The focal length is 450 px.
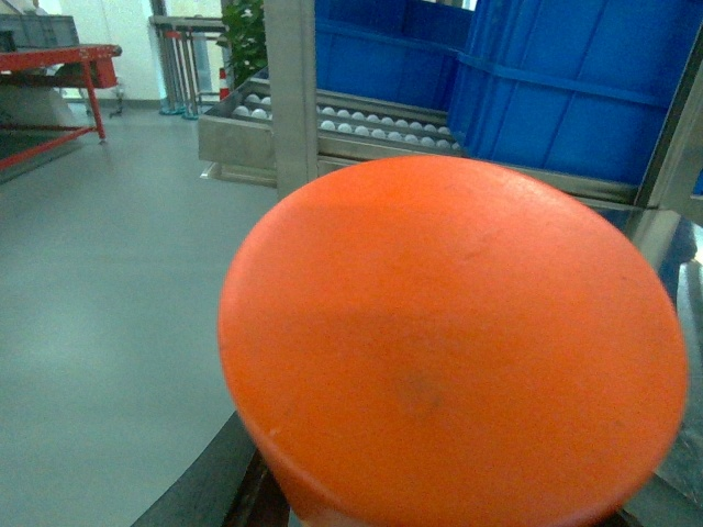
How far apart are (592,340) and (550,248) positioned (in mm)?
16

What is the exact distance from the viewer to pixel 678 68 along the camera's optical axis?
0.718 m

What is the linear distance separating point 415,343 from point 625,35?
85.7 cm

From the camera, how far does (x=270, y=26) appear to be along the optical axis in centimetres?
57.5

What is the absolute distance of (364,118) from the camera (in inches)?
41.70

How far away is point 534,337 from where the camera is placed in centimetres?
6.2

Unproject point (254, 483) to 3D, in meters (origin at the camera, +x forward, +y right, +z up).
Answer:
(0.068, -0.016, -0.033)

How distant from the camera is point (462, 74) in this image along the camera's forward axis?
939mm

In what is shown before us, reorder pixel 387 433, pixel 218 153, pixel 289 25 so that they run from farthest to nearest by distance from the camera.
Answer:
pixel 218 153, pixel 289 25, pixel 387 433

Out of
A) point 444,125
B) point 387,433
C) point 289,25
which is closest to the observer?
point 387,433

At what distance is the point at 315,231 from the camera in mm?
73

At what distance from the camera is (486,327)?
0.062 meters

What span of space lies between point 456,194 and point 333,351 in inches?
1.40

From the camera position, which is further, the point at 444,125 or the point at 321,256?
the point at 444,125

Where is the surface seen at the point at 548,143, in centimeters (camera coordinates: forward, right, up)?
(78.9, 33.8, 23.3)

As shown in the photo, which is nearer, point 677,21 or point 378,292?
point 378,292

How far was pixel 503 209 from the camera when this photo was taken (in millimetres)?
74

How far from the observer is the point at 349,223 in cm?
7.4

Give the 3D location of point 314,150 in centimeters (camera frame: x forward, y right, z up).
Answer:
(68.4, -7.0, 18.9)

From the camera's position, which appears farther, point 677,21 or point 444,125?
point 444,125

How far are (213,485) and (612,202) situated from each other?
0.875 metres
